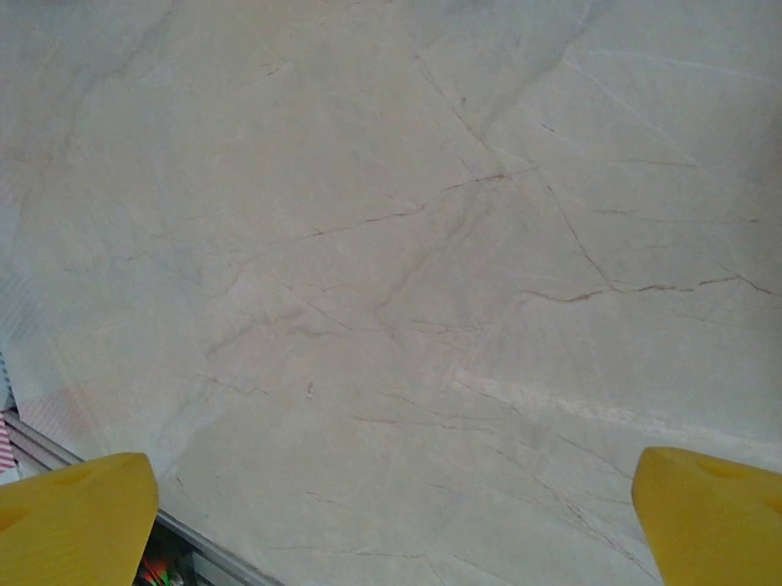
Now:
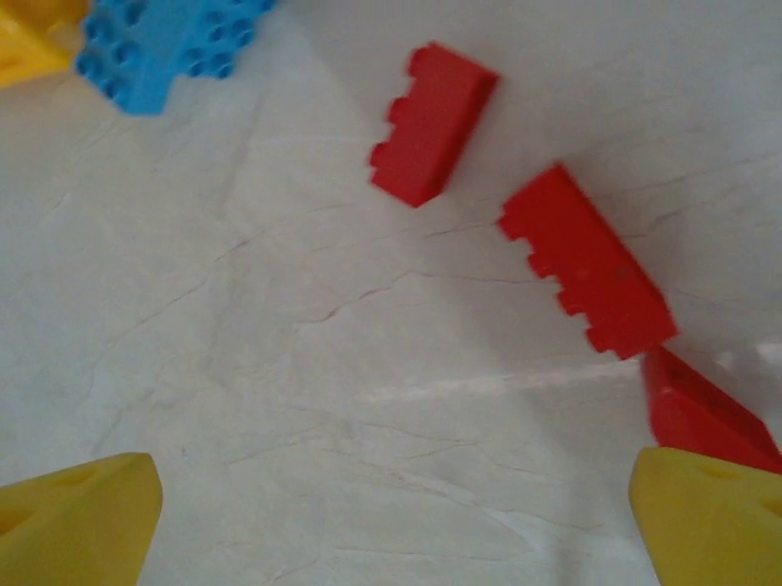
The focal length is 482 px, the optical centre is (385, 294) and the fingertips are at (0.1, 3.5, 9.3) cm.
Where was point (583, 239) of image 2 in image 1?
out of view
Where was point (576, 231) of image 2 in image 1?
out of view
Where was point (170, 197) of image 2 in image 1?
[422, 95]
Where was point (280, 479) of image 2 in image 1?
[414, 458]
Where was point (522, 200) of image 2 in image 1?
out of view
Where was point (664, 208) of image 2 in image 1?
out of view
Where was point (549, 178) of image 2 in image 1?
out of view
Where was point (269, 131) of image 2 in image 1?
[601, 39]
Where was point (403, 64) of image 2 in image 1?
out of view
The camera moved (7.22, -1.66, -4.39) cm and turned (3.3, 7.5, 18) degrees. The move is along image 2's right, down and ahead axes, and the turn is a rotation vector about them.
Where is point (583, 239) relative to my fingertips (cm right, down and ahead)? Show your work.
Match in image 1: out of view, so can't triangulate
Depth by eye ≈ 14.4 cm
Right of the camera = (x - centre x) × depth / focal length = (583 - 385) × 14.4 / 482 = 5.9 cm
Down from the camera = (y - centre y) × depth / focal length = (239 - 294) × 14.4 / 482 = -1.6 cm
Offset = (right, down, depth) - fingertips = (5.9, -1.6, 14.4) - (0.1, 3.5, 9.3) = (5.8, -5.1, 5.1) cm
Would closing now pinch that exact spot? no
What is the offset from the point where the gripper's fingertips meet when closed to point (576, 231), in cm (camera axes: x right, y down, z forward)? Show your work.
Match in image 1: out of view, so can't triangulate
Depth by eye ≈ 14.4 cm
Right of the camera = (x - centre x) × depth / focal length = (576 - 385) × 14.4 / 482 = 5.7 cm
Down from the camera = (y - centre y) × depth / focal length = (231 - 294) × 14.4 / 482 = -1.9 cm
Offset = (right, down, depth) - fingertips = (5.7, -1.9, 14.4) - (0.1, 3.5, 9.3) = (5.6, -5.4, 5.1) cm
Would closing now pinch that exact spot? no
